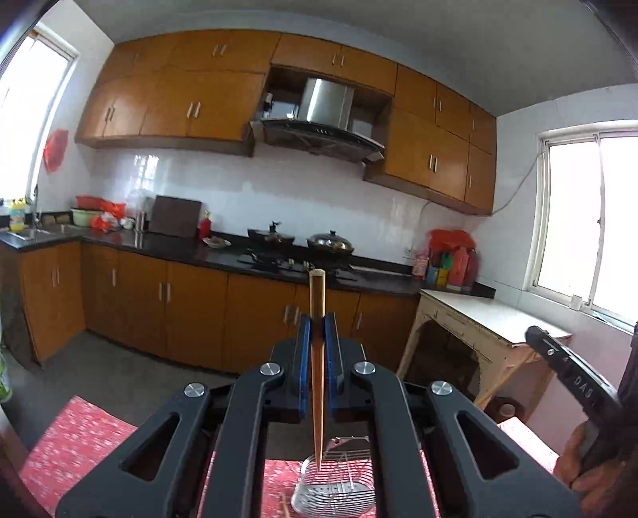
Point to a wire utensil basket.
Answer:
[335, 492]

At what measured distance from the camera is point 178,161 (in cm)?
160.9

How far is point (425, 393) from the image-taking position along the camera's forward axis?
67 millimetres

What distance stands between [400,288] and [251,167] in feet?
4.46

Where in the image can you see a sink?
(27, 233)

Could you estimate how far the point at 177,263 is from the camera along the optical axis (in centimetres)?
119.9

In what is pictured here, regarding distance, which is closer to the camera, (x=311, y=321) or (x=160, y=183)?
(x=311, y=321)

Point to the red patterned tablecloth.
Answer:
[75,439]

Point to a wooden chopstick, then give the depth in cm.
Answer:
(318,359), 12.1 cm

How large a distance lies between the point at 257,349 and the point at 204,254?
2.111 ft

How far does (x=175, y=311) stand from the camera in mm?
1239

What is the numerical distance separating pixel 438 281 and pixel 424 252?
0.28 meters

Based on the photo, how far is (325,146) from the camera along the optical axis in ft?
5.10

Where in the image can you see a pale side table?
[489, 318]

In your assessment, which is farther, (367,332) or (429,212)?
(429,212)

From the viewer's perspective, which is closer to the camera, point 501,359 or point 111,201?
point 501,359

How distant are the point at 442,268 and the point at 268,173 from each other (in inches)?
63.23

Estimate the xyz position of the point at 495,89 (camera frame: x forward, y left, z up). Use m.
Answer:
(1.253, -1.469, 1.408)

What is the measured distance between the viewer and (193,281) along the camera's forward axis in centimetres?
123.2

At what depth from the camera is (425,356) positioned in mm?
1261

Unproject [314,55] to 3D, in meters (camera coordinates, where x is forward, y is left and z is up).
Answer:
(1.284, 0.030, 1.417)

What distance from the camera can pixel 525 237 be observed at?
133.9cm
